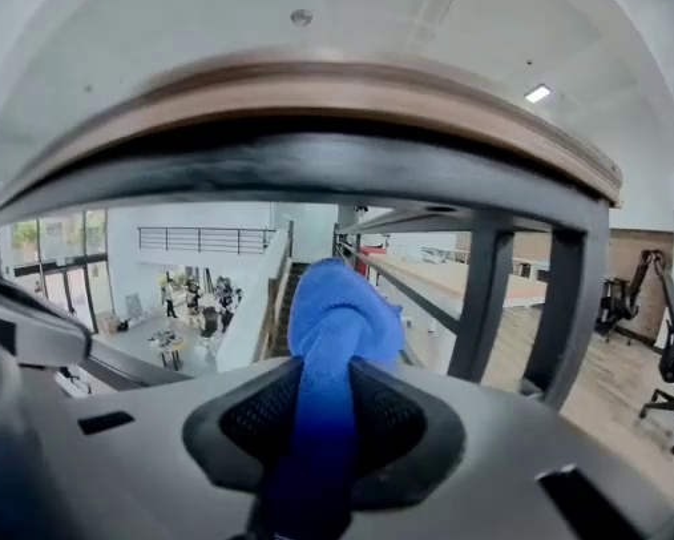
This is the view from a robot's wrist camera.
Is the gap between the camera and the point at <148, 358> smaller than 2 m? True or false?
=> false
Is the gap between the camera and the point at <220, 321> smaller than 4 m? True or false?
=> false
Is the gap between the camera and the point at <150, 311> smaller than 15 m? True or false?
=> true
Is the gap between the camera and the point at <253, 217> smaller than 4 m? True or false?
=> false
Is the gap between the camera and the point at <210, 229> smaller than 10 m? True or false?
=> true
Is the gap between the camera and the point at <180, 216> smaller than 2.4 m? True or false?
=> false
